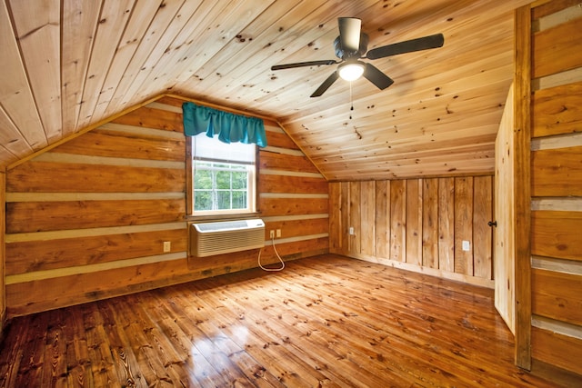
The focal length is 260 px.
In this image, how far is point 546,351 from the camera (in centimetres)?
154

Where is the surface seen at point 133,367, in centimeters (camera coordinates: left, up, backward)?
(100, -110, -166)

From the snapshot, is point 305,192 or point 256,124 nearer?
point 256,124

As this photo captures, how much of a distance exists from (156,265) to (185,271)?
0.36m

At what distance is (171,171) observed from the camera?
315 cm

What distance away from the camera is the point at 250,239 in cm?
363

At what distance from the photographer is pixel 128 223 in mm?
2854

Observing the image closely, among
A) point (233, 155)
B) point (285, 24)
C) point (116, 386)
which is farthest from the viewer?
point (233, 155)

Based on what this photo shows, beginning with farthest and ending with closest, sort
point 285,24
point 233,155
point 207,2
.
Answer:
point 233,155
point 285,24
point 207,2

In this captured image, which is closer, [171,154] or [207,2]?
[207,2]

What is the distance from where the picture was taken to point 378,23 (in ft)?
5.85

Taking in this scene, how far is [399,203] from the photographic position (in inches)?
156

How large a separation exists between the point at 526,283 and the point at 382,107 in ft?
6.73

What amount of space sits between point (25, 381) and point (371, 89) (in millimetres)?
3442

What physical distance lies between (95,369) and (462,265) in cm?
382

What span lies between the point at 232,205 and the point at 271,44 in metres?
2.27

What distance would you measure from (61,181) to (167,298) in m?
1.55

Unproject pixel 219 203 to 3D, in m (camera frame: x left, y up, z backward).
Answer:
(0.99, -0.13, -3.63)

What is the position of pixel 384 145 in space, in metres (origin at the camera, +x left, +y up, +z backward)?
(-1.23, 0.64, -3.46)

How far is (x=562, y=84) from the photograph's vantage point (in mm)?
1480

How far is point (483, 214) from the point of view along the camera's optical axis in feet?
10.5

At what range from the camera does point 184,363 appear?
5.60ft

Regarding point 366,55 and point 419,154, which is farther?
point 419,154
